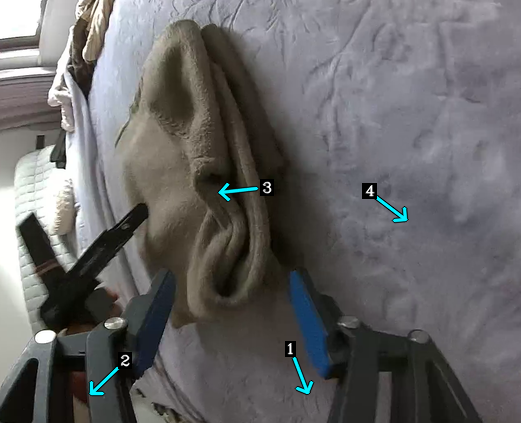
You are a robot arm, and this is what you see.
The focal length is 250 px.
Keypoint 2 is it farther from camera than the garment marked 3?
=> no
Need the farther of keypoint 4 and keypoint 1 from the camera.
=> keypoint 1
